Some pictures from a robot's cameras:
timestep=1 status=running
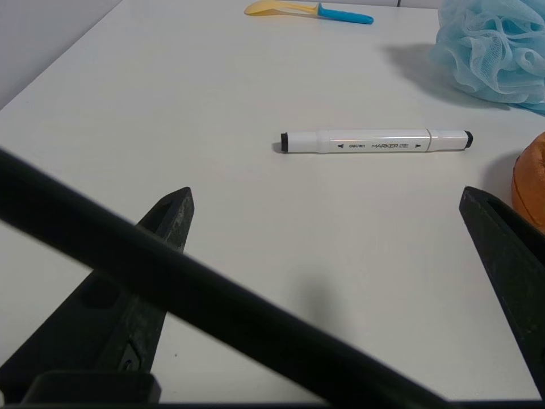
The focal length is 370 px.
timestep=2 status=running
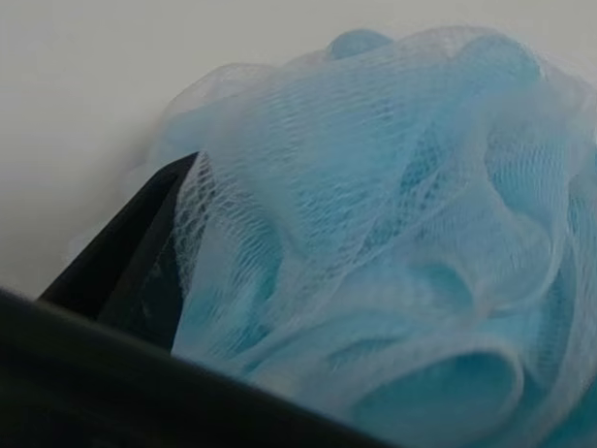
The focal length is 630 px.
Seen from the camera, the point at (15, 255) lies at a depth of 239 mm.
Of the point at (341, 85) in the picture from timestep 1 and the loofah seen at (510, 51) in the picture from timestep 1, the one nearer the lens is the loofah seen at (510, 51) in the picture from timestep 1.
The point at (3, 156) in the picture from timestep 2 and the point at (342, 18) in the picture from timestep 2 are 133 mm apart.
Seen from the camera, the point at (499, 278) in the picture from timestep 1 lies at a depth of 96 mm.
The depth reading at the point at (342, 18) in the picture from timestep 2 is 224 mm.
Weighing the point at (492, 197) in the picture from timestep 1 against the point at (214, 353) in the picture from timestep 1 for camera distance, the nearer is the point at (492, 197) in the picture from timestep 1.
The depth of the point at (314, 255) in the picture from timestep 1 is 213 mm.
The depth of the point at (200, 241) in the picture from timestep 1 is 222 mm.
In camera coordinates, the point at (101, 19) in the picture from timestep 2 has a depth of 241 mm.
